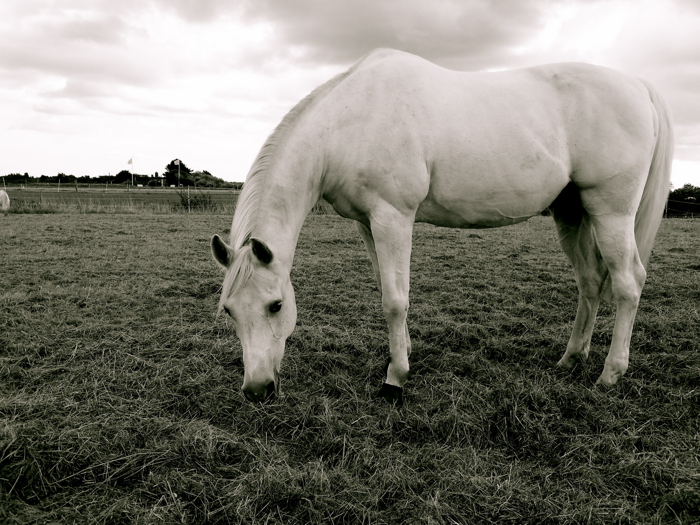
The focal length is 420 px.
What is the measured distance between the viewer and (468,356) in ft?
11.3

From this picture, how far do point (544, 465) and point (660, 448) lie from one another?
2.07 ft

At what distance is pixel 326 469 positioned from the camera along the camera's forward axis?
6.82 ft

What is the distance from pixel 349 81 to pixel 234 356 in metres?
2.30

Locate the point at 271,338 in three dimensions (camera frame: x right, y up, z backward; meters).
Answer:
(-0.47, -0.45, -2.52)

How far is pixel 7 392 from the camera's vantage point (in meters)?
2.76

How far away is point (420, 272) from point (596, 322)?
2570 mm

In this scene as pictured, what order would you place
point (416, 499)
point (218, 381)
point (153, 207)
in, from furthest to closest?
1. point (153, 207)
2. point (218, 381)
3. point (416, 499)

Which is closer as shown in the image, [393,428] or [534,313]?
[393,428]

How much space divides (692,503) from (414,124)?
94.1 inches

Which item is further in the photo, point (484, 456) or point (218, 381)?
point (218, 381)

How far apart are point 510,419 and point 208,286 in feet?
13.7

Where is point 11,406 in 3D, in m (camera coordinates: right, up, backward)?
(-2.01, -0.85, -2.51)

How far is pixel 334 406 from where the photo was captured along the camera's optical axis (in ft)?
8.80

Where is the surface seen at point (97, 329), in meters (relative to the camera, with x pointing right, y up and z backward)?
(-2.34, -0.62, -3.91)

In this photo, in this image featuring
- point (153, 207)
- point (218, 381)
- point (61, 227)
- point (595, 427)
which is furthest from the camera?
point (153, 207)

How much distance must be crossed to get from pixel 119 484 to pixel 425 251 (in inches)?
263

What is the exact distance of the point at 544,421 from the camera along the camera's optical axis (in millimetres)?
2484

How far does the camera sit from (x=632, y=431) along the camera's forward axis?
236 cm

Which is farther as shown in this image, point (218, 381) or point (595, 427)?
point (218, 381)

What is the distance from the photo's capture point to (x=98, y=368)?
10.4 ft

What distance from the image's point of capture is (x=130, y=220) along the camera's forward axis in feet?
41.0

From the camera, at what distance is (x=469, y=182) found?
9.66ft
